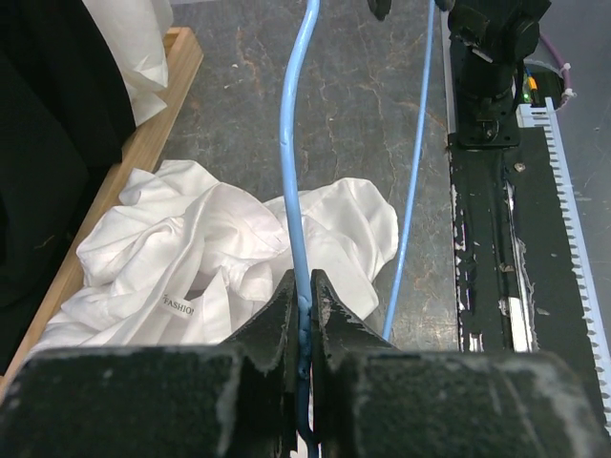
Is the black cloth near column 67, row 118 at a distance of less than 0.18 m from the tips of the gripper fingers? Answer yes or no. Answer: no
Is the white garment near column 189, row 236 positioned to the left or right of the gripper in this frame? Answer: left
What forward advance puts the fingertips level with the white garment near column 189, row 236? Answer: approx. 0.11 m
